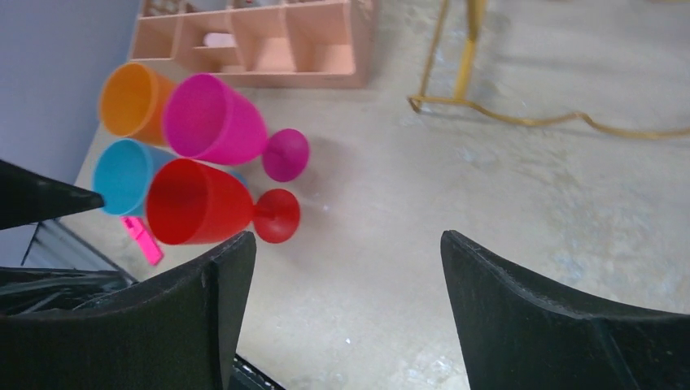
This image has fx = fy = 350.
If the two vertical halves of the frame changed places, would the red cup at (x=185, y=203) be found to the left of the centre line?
No
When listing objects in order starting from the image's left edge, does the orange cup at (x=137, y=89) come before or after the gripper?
Before
